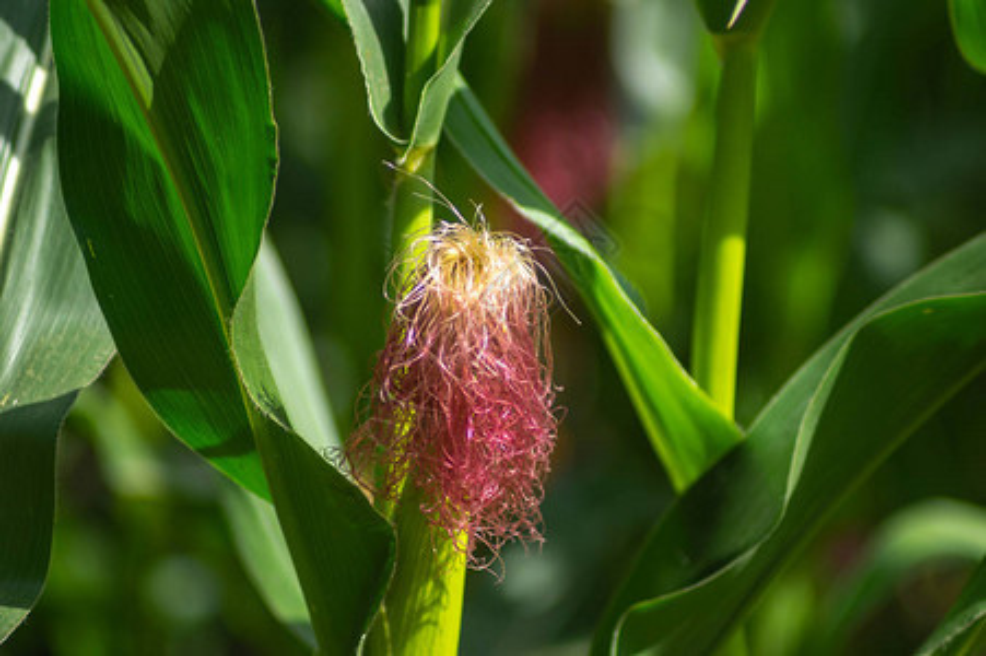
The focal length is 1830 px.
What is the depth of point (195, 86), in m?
0.514
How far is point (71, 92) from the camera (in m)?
0.548
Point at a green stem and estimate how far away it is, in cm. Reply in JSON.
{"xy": [726, 230], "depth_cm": 61.2}
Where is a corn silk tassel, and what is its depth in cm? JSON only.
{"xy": [464, 390], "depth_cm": 54.6}
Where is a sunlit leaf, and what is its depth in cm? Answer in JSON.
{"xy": [608, 307], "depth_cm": 59.4}
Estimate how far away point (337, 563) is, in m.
0.536
